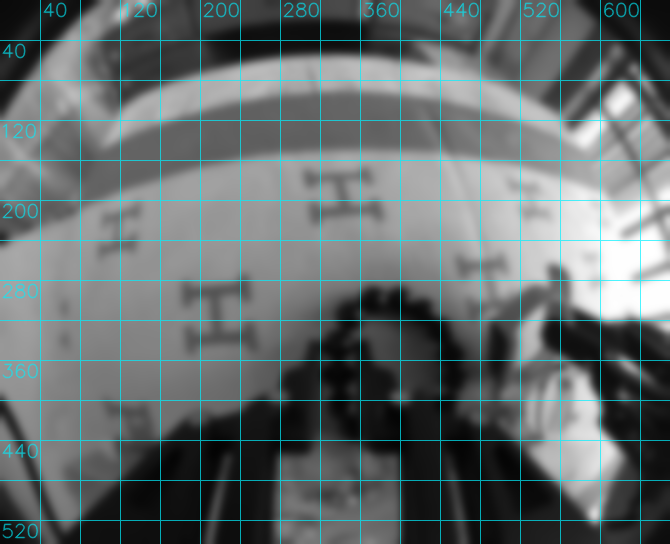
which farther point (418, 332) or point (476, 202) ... point (476, 202)
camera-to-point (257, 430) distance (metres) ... 0.063
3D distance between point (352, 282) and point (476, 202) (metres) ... 0.115
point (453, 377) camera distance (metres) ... 0.127
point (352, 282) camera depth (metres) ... 0.146
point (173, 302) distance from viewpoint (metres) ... 0.137
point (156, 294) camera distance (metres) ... 0.137
